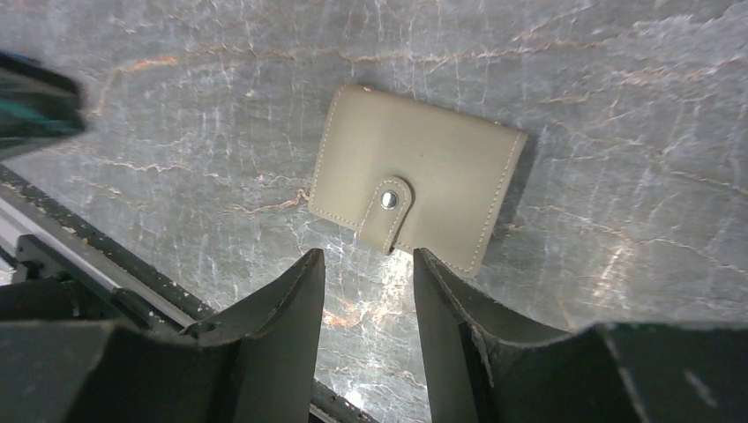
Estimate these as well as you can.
<question>Width across the card holder located at (416, 160), please. Measure in meters. Digits only.</question>
<answer>0.102</answer>
